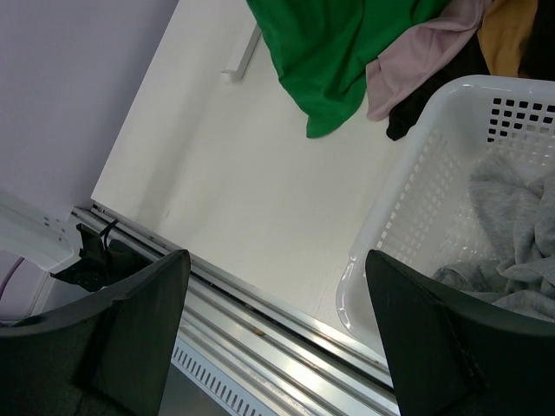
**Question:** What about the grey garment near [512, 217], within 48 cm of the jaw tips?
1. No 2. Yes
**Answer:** 2.

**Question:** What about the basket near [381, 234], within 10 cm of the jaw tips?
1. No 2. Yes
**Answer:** 1.

